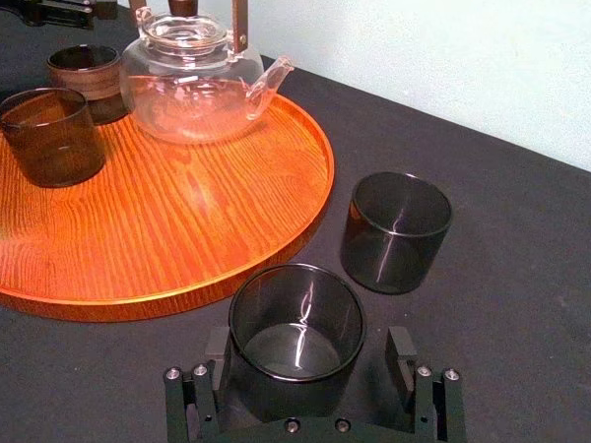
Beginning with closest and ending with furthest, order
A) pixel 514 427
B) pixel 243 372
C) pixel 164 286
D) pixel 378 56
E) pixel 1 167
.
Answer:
1. pixel 243 372
2. pixel 514 427
3. pixel 164 286
4. pixel 1 167
5. pixel 378 56

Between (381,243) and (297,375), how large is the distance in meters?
0.095

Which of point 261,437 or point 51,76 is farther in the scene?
point 51,76

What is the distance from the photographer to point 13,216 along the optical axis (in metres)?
0.298

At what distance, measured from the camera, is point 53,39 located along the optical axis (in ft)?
1.896

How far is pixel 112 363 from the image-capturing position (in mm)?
222

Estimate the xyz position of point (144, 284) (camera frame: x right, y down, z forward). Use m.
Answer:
(-0.102, 0.042, 0.261)

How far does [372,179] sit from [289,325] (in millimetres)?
119

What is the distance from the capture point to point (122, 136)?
15.38 inches

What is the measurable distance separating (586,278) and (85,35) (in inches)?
27.90

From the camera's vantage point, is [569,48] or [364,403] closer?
[364,403]

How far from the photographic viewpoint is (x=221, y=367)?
0.510 feet

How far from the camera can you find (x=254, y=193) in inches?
13.30

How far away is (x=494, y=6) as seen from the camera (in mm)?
394

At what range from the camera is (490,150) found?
0.428 metres

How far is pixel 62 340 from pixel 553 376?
299mm

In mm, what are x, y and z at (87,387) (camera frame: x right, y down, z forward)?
(-115, 92, 212)

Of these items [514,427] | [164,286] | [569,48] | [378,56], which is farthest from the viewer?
[378,56]

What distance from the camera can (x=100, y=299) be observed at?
0.249 meters

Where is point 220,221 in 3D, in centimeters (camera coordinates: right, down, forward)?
(-6.0, 0.0, 31.1)

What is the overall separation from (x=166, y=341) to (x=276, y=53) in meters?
0.477

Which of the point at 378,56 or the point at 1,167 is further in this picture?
the point at 378,56

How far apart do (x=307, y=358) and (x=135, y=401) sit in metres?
0.098
